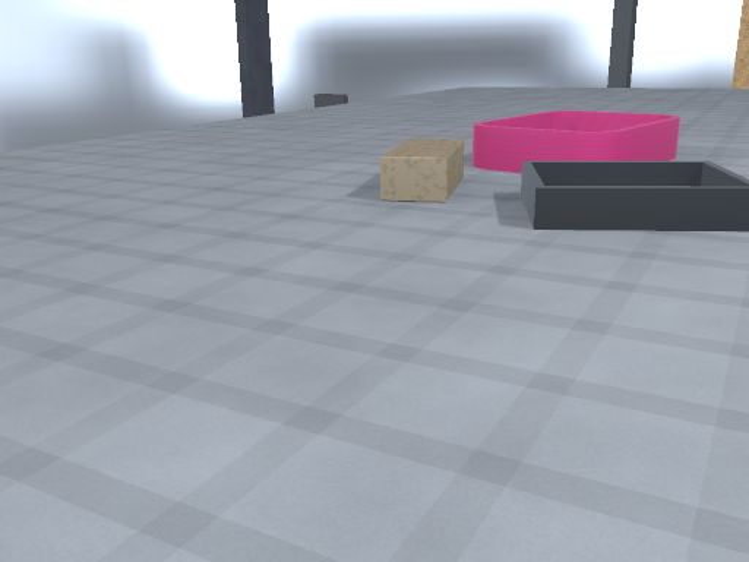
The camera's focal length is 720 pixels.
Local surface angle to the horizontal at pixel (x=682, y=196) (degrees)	90
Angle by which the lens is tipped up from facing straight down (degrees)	72
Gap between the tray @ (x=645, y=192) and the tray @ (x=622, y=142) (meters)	0.048
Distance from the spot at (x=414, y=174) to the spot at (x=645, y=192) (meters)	0.112
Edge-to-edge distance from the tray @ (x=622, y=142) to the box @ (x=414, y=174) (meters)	0.034
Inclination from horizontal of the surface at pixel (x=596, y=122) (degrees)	90
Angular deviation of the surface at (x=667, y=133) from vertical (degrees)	0
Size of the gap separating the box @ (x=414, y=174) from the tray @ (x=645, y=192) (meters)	0.035
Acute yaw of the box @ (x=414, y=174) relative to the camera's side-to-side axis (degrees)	77
